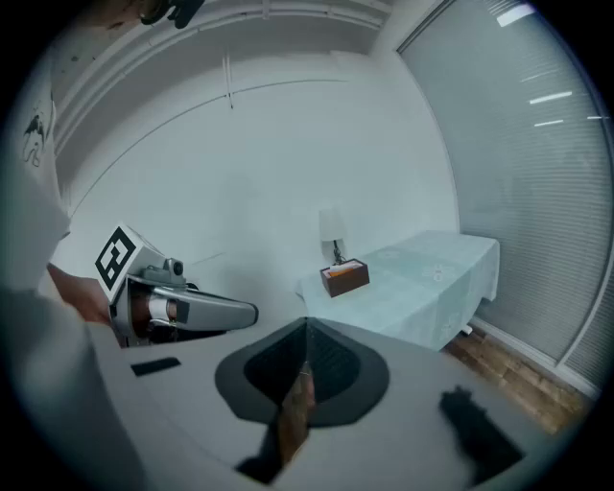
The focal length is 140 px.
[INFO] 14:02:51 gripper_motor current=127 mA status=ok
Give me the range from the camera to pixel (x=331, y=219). 29.5 in.
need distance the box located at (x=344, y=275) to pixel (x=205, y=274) 32.8 in.
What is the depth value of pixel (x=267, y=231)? 33.5 in.
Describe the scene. A fisheye view shows a plain room with white walls and a large blind-covered glass panel on the right. A table with a pale blue-green cloth stands against the wall. A hand-held gripper device with a black-and-white marker is on the left, and dark and pale gripper parts fill the foreground.
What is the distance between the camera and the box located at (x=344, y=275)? 24.2 in.
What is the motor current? 127 mA
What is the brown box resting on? The brown box is on the table covered with a pale cloth.
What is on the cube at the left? It is a black-and-white square marker pattern.
